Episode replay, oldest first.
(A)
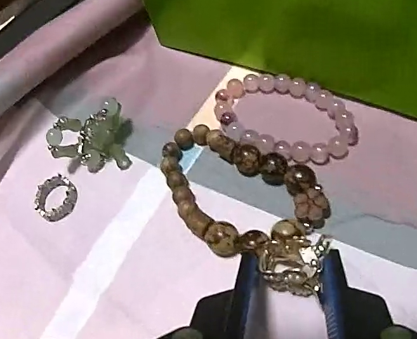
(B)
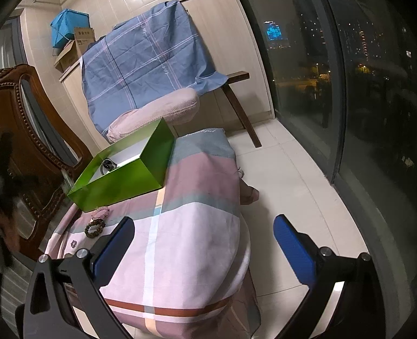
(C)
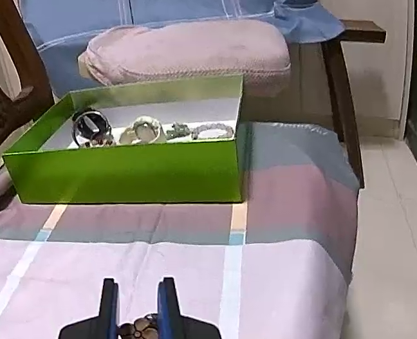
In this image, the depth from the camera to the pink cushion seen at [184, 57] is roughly 646 mm.
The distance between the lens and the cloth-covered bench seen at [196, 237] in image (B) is 199 mm.
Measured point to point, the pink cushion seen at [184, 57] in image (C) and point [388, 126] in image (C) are 1004 mm apart.
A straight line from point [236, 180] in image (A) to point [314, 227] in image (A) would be 37 mm long.
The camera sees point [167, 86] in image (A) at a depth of 197 mm.
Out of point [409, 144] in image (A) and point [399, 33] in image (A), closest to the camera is point [399, 33] in image (A).
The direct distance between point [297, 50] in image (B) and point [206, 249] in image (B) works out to 852 mm.
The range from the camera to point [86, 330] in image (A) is 134 mm.
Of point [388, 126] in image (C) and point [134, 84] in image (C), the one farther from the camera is point [388, 126] in image (C).
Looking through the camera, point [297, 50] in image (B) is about 542 mm away.
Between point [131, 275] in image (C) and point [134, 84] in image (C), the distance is 325 mm.
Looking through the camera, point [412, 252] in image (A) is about 118 mm away.
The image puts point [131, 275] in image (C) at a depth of 338 mm.
